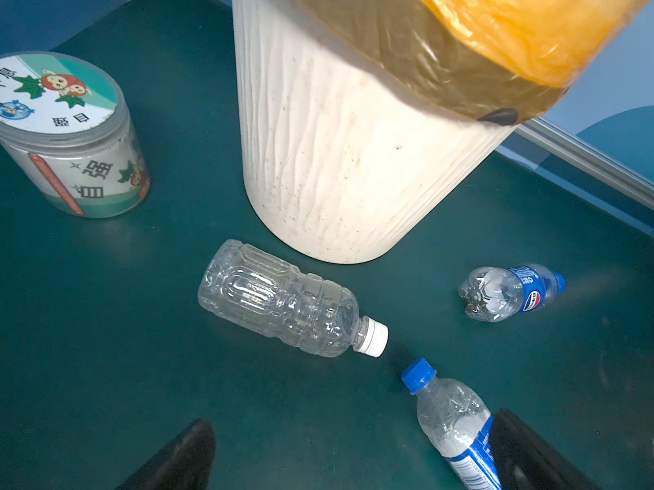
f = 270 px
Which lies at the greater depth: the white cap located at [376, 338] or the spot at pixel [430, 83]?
white cap located at [376, 338]
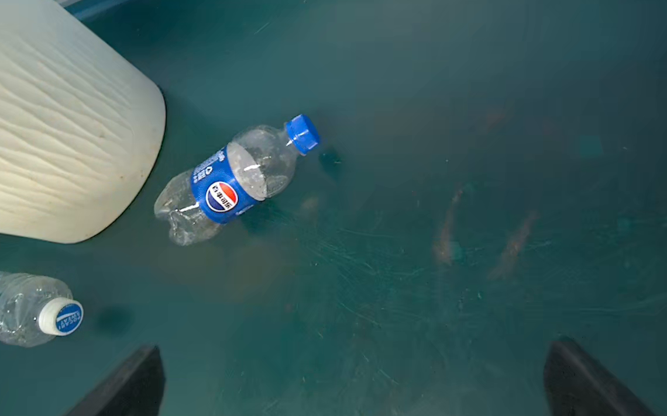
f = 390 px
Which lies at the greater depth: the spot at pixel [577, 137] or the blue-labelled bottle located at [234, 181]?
blue-labelled bottle located at [234, 181]
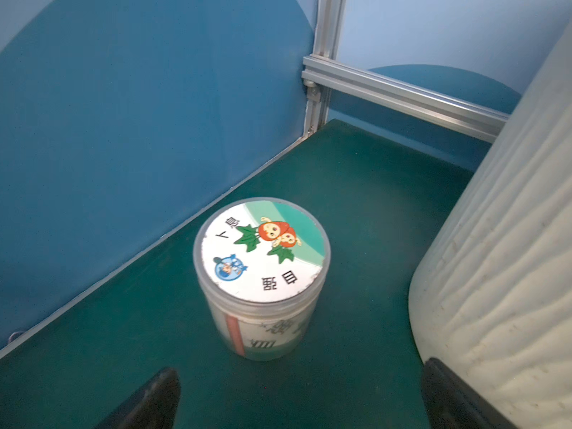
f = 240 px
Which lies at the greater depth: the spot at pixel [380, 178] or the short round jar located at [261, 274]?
spot at pixel [380, 178]
